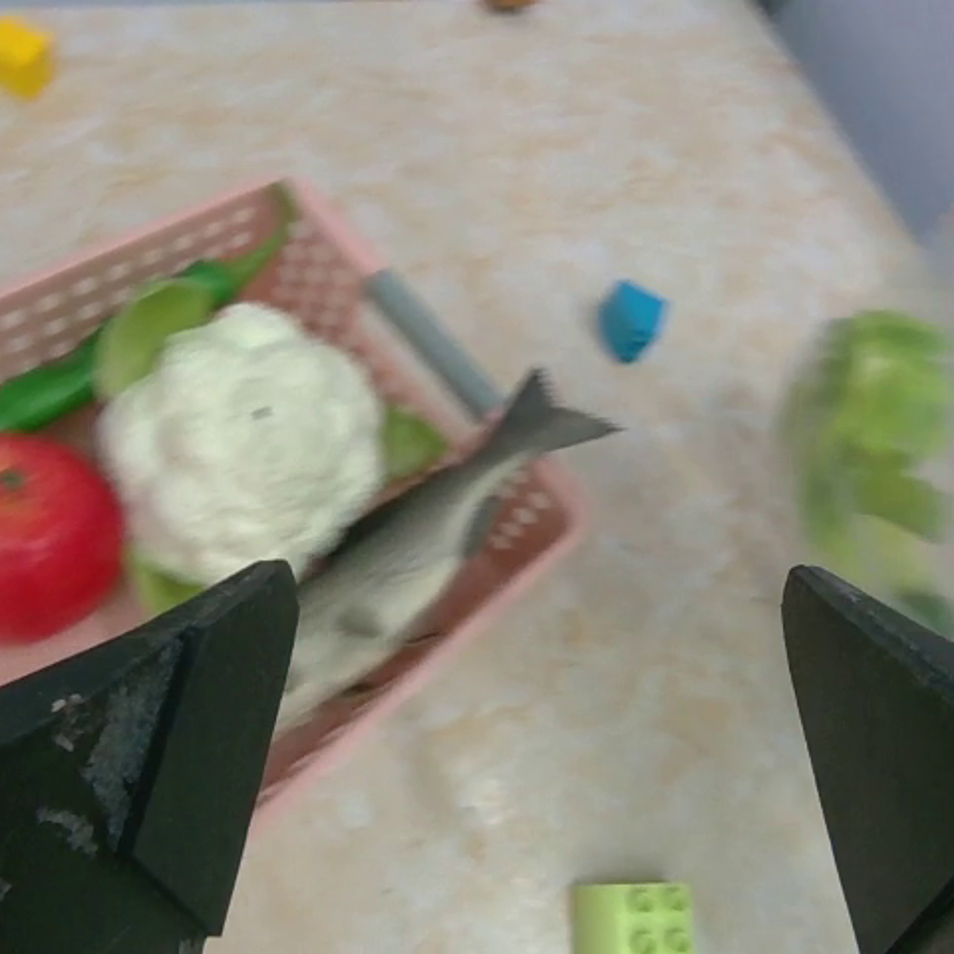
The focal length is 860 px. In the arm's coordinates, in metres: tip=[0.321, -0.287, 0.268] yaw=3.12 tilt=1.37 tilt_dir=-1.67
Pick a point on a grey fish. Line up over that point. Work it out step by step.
Grey fish: pixel (398, 557)
Going straight down, the gripper lands at: (316, 788)
Gap right in the image ≈ 0.013 m
Gap up in the image ≈ 0.078 m
Image right, in the arm's axes = (cos(yaw), sin(yaw)) = (cos(3.12), sin(3.12)) = (-1.000, 0.022)
Image up, in the arm's axes = (-sin(yaw), cos(yaw)) = (-0.022, -1.000)
Move = gap right * image right + gap up * image up = 0.013 * (-1.000, 0.022) + 0.078 * (-0.022, -1.000) = (-0.015, -0.078) m
Target = tip + move = (0.321, -0.287) + (-0.015, -0.078) = (0.306, -0.365) m
Length of the move = sqrt((-0.015)^2 + (-0.078)^2) = 0.079 m
Lined up to begin with (within 0.02 m)? 0.079 >= 0.02, so no
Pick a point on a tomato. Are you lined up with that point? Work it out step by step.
Tomato: pixel (6, 527)
Going straight down, the gripper lands at: (316, 788)
Gap right in the image ≈ -0.123 m
Gap up in the image ≈ 0.068 m
Image right, in the arm's axes = (cos(yaw), sin(yaw)) = (cos(3.12), sin(3.12)) = (-1.000, 0.022)
Image up, in the arm's axes = (-sin(yaw), cos(yaw)) = (-0.022, -1.000)
Move = gap right * image right + gap up * image up = -0.123 * (-1.000, 0.022) + 0.068 * (-0.022, -1.000) = (0.122, -0.071) m
Target = tip + move = (0.321, -0.287) + (0.122, -0.071) = (0.443, -0.358) m
Length of the move = sqrt(0.122^2 + (-0.071)^2) = 0.141 m
Lined up (within 0.02 m)? 0.141 >= 0.02, so no
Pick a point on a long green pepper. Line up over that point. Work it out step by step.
Long green pepper: pixel (42, 396)
Going straight down, the gripper lands at: (316, 788)
Gap right in the image ≈ -0.130 m
Gap up in the image ≈ 0.134 m
Image right, in the arm's axes = (cos(yaw), sin(yaw)) = (cos(3.12), sin(3.12)) = (-1.000, 0.022)
Image up, in the arm's axes = (-sin(yaw), cos(yaw)) = (-0.022, -1.000)
Move = gap right * image right + gap up * image up = -0.130 * (-1.000, 0.022) + 0.134 * (-0.022, -1.000) = (0.127, -0.137) m
Target = tip + move = (0.321, -0.287) + (0.127, -0.137) = (0.448, -0.424) m
Length of the move = sqrt(0.127^2 + (-0.137)^2) = 0.187 m
Lined up to begin with (within 0.02 m)? 0.187 >= 0.02, so no
